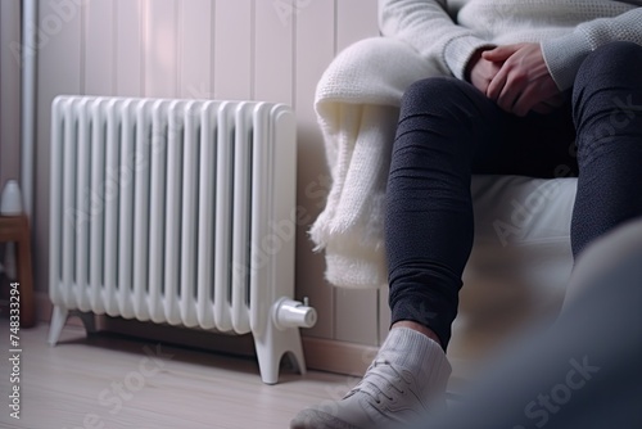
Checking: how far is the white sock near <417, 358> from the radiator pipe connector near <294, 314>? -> It's about 0.81m.
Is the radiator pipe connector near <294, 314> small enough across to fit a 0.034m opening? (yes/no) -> no
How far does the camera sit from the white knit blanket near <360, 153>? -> The depth is 2.06m.
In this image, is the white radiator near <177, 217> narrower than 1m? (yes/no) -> yes
